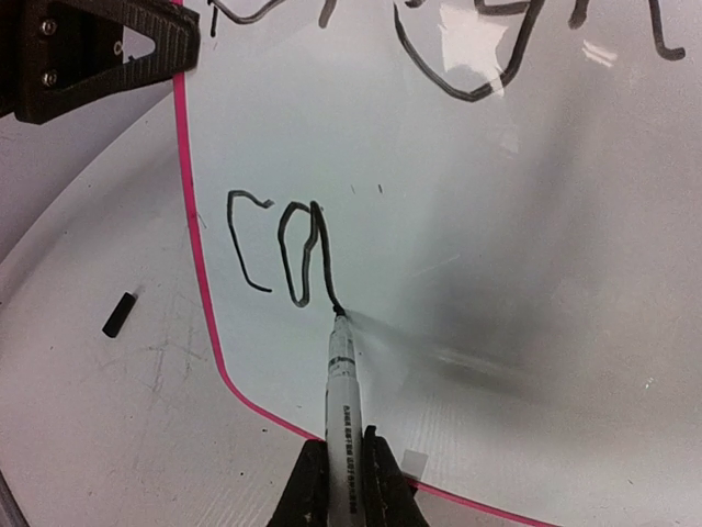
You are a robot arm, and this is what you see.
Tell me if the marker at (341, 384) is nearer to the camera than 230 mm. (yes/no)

yes

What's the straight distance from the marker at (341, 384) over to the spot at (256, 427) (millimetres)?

Just about 153 mm.

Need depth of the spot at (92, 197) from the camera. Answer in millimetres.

The camera is 411 mm from the spot at (92, 197).

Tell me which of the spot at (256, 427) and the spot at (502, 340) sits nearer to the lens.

I'd say the spot at (502, 340).

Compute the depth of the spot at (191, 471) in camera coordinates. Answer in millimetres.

Roughly 212 mm from the viewpoint.

